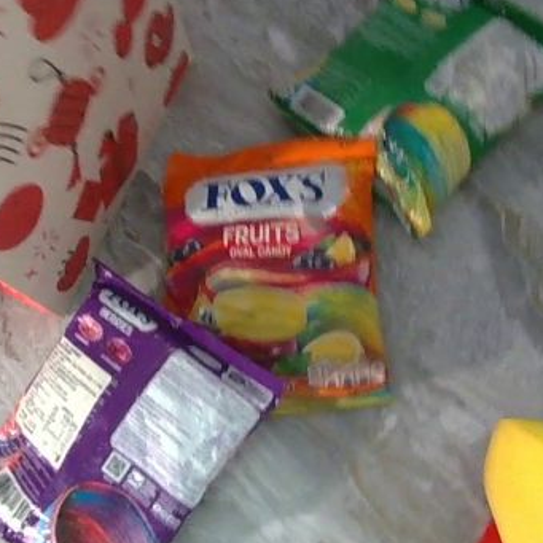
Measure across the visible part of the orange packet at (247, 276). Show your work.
True size ≈ 12.3 cm
Opposite edges: (165, 281), (376, 270)
Size in pixels = sqrt((376 - 165)^2 + (281 - 270)^2) = 211 px
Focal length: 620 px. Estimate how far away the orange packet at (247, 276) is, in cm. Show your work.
Distance from the camera = focal length * true size / size in pixels = 620 * 12.3 / 211 = 36.1 cm
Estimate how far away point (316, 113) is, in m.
0.388
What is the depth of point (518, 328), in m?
0.346
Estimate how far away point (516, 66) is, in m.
0.362
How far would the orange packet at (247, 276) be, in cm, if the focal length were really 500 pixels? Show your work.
Distance from the camera = focal length * true size / size in pixels = 500 * 12.3 / 211 = 29.1 cm
